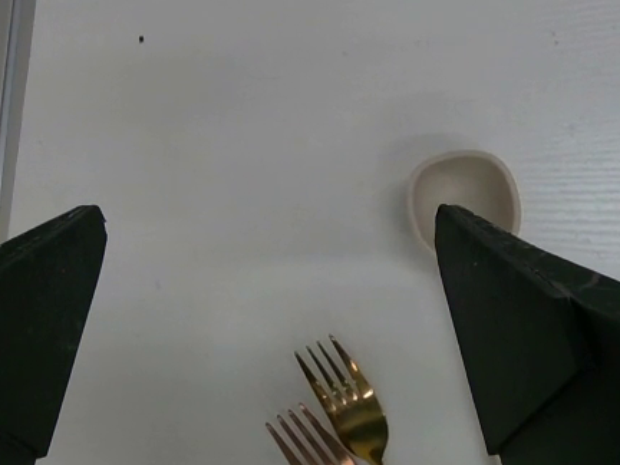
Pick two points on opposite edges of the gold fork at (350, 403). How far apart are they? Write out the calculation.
Real span ≈ 5.7 cm
Opposite edges: (318, 343), (382, 463)
Span in pixels = √((382 - 318)² + (463 - 343)²) = 136 px
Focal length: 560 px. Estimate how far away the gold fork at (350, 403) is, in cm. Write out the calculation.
Depth = focal length × real span / span in pixels = 560 × 5.7 / 136 = 23.5 cm
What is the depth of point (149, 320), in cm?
28.9
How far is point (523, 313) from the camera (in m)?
0.10
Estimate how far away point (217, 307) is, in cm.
28.0
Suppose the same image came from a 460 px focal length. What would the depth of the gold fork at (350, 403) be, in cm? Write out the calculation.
Depth = focal length × real span / span in pixels = 460 × 5.7 / 136 = 19.3 cm
